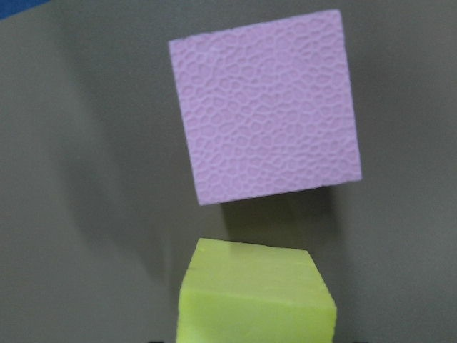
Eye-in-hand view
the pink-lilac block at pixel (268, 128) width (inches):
2.4
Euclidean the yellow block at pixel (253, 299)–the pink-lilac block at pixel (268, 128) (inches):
2.6
